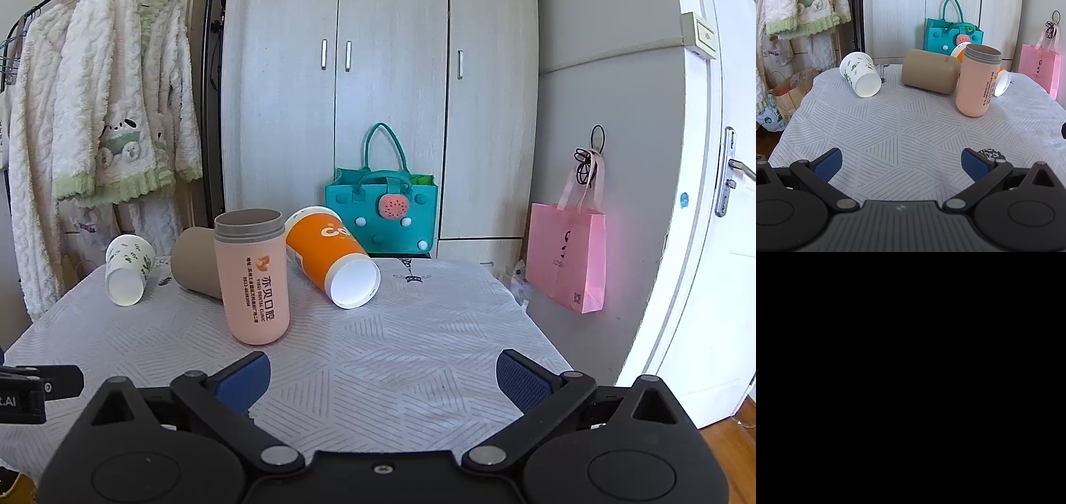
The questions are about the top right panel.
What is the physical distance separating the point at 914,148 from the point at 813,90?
0.246 m

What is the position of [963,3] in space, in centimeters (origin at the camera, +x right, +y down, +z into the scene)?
(31.9, -70.5, 89.2)

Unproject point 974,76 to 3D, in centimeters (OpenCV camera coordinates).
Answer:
(9.7, -7.3, 26.5)

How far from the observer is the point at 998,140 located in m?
0.272

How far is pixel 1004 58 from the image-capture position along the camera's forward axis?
1171mm

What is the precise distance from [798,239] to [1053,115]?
0.470 metres

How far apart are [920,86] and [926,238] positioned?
334mm

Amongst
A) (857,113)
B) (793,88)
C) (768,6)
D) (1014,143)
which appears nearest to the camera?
(1014,143)

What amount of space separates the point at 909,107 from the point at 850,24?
1.098m

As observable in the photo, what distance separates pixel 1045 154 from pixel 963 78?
0.190 metres

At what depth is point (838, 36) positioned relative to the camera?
40.08 inches

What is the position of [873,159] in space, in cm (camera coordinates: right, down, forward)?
(-4.8, 4.3, 23.3)

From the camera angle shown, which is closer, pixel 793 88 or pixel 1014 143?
pixel 1014 143

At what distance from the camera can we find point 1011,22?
999 mm

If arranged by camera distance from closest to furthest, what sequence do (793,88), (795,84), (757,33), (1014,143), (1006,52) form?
(1014,143) → (757,33) → (793,88) → (795,84) → (1006,52)

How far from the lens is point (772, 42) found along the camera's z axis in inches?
32.79

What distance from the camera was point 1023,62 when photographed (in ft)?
3.147

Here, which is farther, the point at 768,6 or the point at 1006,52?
the point at 1006,52

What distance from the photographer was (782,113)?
34.67 inches

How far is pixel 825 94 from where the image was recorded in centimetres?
34.2

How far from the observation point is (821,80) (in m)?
0.382

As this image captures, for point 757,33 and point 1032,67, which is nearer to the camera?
point 757,33

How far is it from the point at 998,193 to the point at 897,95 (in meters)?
0.311
